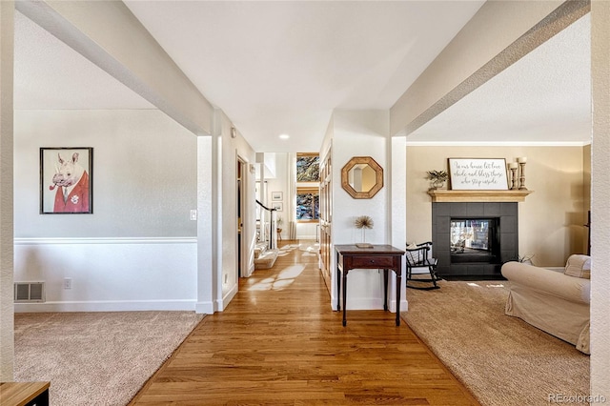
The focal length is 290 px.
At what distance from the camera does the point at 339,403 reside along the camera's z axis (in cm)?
186

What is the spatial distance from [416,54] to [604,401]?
2.17m

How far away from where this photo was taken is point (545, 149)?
17.5 ft

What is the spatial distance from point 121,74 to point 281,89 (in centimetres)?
141

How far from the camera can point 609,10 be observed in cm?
97

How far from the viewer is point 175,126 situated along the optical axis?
353cm

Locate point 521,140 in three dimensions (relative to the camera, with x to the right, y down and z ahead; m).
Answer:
(3.84, -1.11, 5.21)

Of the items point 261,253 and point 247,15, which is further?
point 261,253

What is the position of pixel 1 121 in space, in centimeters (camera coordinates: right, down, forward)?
(-102, -27, 99)

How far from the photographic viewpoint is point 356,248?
326 cm

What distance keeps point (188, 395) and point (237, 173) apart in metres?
3.24

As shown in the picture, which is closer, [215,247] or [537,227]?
[215,247]

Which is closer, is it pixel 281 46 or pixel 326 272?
pixel 281 46

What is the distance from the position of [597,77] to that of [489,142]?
491 cm

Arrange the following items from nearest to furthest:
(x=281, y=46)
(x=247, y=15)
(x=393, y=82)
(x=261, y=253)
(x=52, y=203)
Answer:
(x=247, y=15) → (x=281, y=46) → (x=393, y=82) → (x=52, y=203) → (x=261, y=253)

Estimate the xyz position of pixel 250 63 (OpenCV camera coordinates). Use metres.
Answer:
(-0.44, -1.11, 2.34)

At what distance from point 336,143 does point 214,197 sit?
5.20 feet

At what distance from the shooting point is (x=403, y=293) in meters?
3.45

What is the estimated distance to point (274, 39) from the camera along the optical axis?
2012 mm

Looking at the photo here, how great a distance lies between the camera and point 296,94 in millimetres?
3002

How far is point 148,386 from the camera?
2043 millimetres

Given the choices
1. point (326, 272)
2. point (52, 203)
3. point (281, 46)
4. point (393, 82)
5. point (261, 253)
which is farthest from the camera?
point (261, 253)

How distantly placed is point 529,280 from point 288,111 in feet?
10.2
